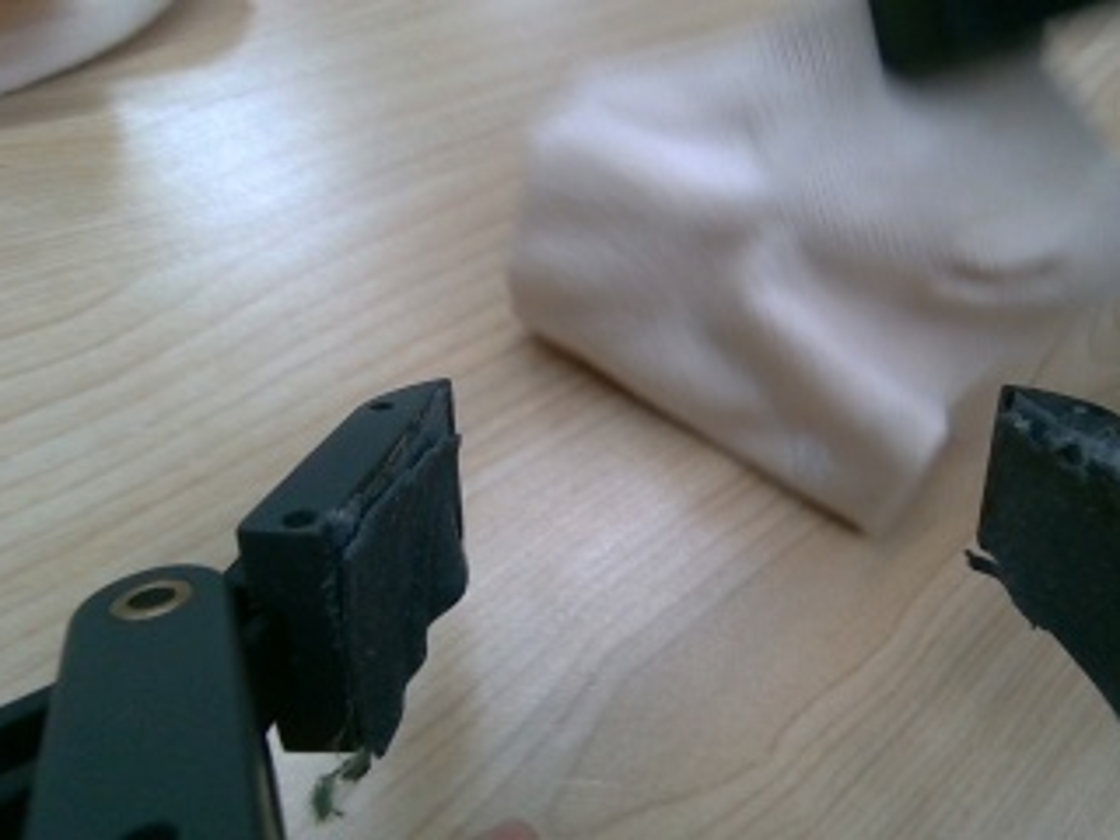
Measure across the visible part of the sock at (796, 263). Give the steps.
Actual span ≈ 6.7 cm
Endpoints: (696, 428), (905, 84)
Span in pixels = √((905 - 696)² + (428 - 84)²) = 403 px
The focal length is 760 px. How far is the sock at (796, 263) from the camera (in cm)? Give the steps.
Distance = focal length × actual span / span in pixels = 760 × 6.7 / 403 = 12.6 cm
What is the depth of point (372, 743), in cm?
7.5
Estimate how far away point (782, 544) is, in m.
0.14
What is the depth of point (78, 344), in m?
0.14
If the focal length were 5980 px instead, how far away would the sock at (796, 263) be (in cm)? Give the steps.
Distance = focal length × actual span / span in pixels = 5980 × 6.7 / 403 = 99.4 cm
